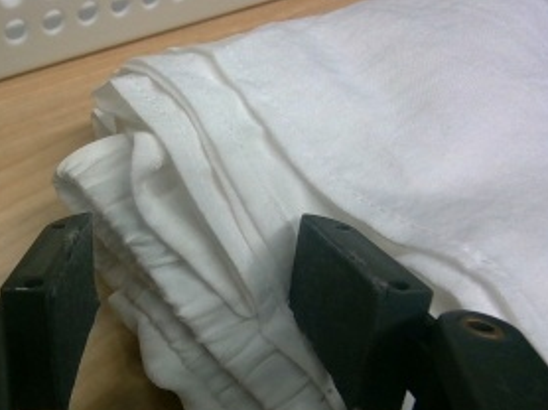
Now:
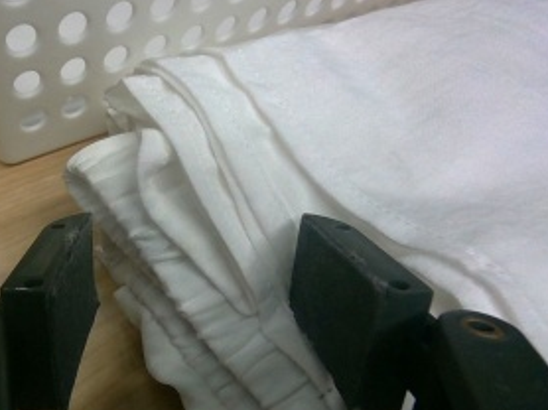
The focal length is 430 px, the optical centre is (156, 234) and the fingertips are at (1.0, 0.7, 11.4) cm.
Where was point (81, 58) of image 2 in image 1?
out of view
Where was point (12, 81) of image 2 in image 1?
out of view
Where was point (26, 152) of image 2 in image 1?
out of view
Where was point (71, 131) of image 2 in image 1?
[17, 58]
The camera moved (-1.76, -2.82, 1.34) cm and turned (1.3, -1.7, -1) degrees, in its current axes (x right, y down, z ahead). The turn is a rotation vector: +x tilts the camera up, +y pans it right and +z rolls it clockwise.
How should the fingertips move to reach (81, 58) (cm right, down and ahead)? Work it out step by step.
In image 1: out of view, so can't triangulate
Estimated depth: about 13.0 cm
Right of the camera = (x - centre x) * depth / focal length = (81 - 156) * 13.0 / 430 = -2.3 cm
Down from the camera = (y - centre y) * depth / focal length = (58 - 234) * 13.0 / 430 = -5.3 cm
From the fingertips = (right, down, depth) - fingertips = (-2.3, -5.3, 13.0) - (1.0, 0.7, 11.4) = (-3.3, -6.0, 1.6) cm
Would the fingertips close on that exact spot? no
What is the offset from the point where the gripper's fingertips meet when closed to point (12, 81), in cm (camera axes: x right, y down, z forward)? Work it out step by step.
In image 1: out of view, so can't triangulate
Estimated depth: about 12.4 cm
Right of the camera = (x - centre x) * depth / focal length = (12 - 156) * 12.4 / 430 = -4.2 cm
Down from the camera = (y - centre y) * depth / focal length = (81 - 234) * 12.4 / 430 = -4.4 cm
From the fingertips = (right, down, depth) - fingertips = (-4.2, -4.4, 12.4) - (1.0, 0.7, 11.4) = (-5.2, -5.1, 1.0) cm
Would the fingertips close on that exact spot? no
